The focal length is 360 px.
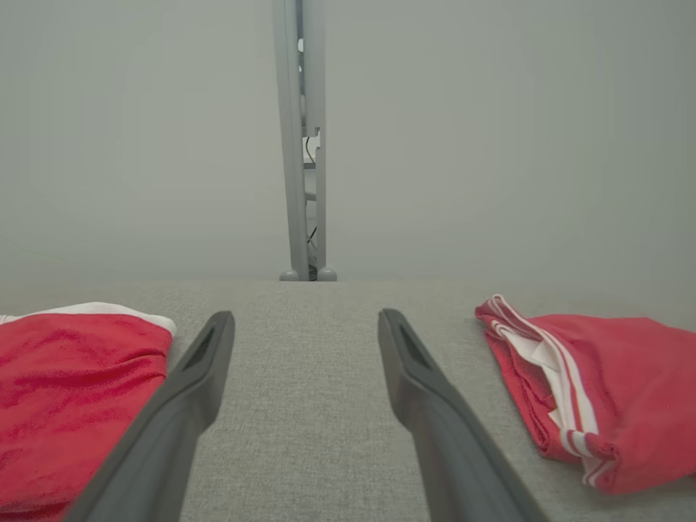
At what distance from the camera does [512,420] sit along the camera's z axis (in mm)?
234

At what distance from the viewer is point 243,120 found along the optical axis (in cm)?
57.8

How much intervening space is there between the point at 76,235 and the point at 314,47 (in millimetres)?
571

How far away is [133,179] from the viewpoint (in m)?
0.605

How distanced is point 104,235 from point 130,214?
0.077 meters

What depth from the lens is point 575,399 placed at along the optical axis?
0.760ft

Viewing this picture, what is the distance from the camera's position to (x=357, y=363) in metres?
0.276

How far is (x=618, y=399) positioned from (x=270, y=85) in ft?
1.869

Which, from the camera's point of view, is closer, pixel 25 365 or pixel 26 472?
pixel 26 472

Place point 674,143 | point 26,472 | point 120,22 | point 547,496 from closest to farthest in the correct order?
point 26,472 < point 547,496 < point 120,22 < point 674,143

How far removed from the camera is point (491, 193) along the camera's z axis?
64.6 centimetres

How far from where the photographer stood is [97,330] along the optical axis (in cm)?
23.6

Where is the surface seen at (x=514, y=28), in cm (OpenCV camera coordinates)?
(24.1, -33.9, 54.5)

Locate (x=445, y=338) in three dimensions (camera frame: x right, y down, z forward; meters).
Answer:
(0.080, 0.065, 0.313)

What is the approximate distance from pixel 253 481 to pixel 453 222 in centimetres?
57.0

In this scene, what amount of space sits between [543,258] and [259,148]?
1.788ft

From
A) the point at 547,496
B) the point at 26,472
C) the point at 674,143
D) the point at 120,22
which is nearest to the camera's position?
the point at 26,472

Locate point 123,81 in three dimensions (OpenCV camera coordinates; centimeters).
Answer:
(-36.8, -29.7, 53.9)

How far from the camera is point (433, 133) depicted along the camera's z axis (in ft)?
1.989

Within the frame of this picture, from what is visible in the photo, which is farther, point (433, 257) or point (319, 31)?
point (433, 257)

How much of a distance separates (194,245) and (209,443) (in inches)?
20.78

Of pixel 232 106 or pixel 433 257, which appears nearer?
pixel 232 106

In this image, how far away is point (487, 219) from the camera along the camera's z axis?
2.188 feet
